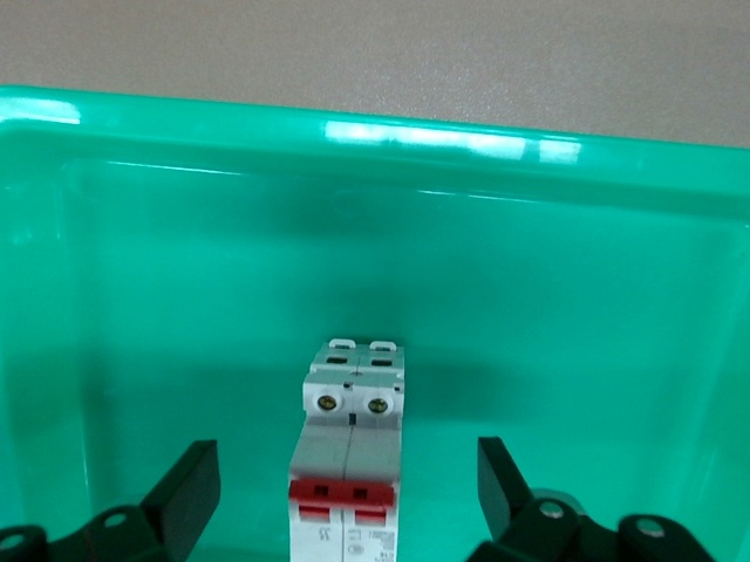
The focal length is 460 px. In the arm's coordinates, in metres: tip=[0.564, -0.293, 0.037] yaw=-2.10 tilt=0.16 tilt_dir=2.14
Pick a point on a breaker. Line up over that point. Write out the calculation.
Breaker: pixel (345, 468)
Spot straight below the gripper: (348, 447)
Gap right in the picture ≈ 0.002 m
Gap up in the picture ≈ 0.008 m, after correcting for the viewing angle (in raw pixels, the point is below the landing spot)
Picture right, in the arm's axes = (cos(yaw), sin(yaw)) = (cos(-2.10), sin(-2.10)) = (-0.505, -0.863)
Picture up, in the arm's axes = (-sin(yaw), cos(yaw)) = (0.863, -0.505)
Move = gap right × picture right + gap up × picture up = 0.002 × (-0.505, -0.863) + 0.008 × (0.863, -0.505) = (0.006, -0.006) m
New position = tip + move = (0.564, -0.293) + (0.006, -0.006) = (0.570, -0.299) m
Length of the move = √(0.006² + (-0.006)²) = 0.008 m
Lined up before moving (within 0.02 m)? 0.008 < 0.02, so yes
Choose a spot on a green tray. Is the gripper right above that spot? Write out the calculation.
Green tray: pixel (558, 278)
Spot straight below the gripper: (348, 447)
Gap right in the picture ≈ 0.082 m
Gap up in the picture ≈ 0.054 m
Picture right, in the arm's axes = (cos(yaw), sin(yaw)) = (cos(-2.10), sin(-2.10)) = (-0.505, -0.863)
Picture up, in the arm's axes = (-sin(yaw), cos(yaw)) = (0.863, -0.505)
Move = gap right × picture right + gap up × picture up = 0.082 × (-0.505, -0.863) + 0.054 × (0.863, -0.505) = (0.005, -0.098) m
New position = tip + move = (0.564, -0.293) + (0.005, -0.098) = (0.569, -0.391) m
Length of the move = √(0.005² + (-0.098)²) = 0.098 m
Lined up (within 0.02 m)? 0.098 ≥ 0.02, so no
